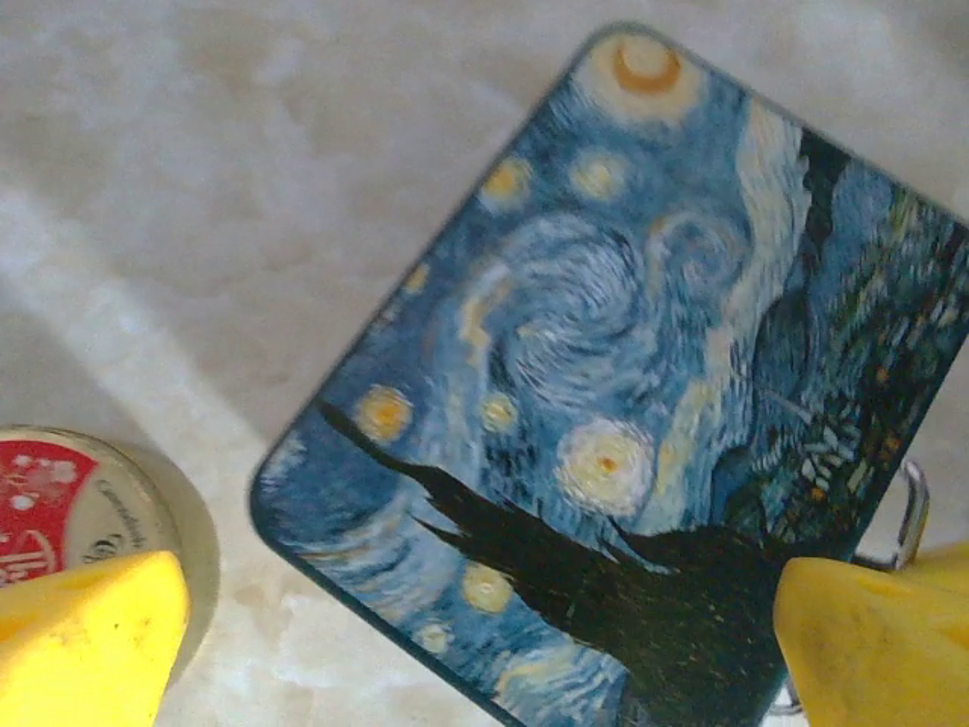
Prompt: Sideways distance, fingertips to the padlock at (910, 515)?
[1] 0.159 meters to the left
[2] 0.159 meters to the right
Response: 2

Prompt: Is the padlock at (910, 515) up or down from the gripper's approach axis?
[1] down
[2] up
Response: 1

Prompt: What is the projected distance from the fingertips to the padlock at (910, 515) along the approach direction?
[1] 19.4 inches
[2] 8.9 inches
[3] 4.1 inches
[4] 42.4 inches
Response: 3

